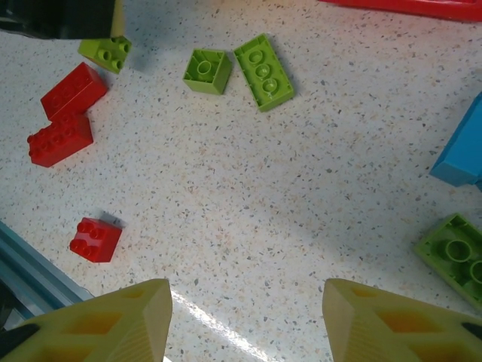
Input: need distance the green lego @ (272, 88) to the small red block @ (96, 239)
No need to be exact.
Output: 20 cm
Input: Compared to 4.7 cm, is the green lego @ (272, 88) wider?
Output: no
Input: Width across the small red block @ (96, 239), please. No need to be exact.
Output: 3 cm
